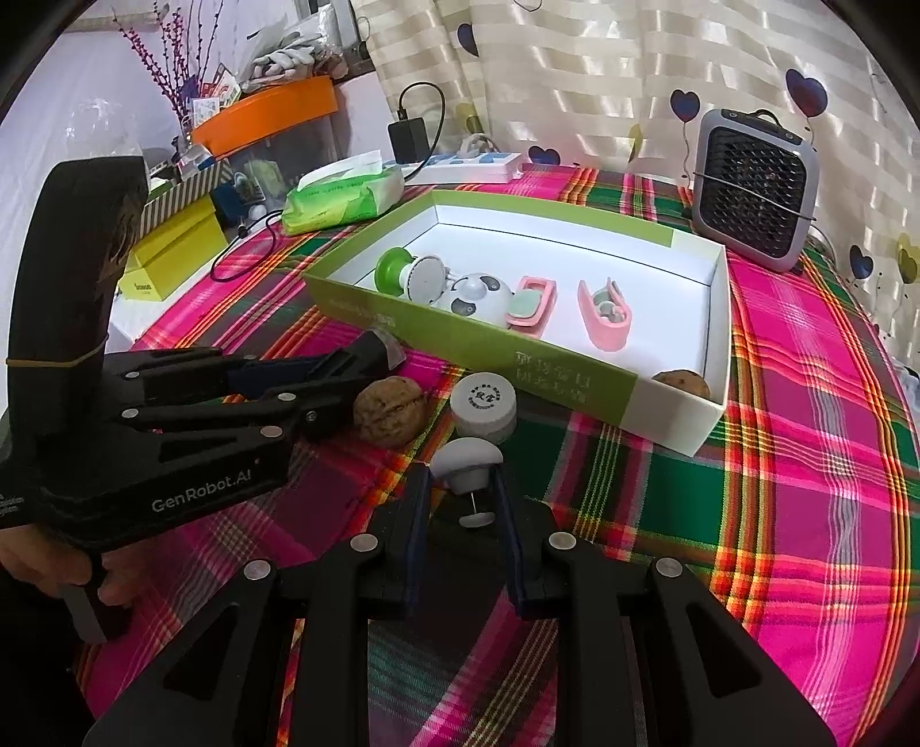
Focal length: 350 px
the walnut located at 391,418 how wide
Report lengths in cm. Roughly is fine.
3 centimetres.
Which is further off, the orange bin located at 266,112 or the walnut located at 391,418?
The orange bin.
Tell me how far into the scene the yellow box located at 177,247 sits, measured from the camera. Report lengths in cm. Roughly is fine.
35 centimetres.
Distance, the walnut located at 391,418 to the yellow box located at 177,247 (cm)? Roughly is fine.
47 centimetres.
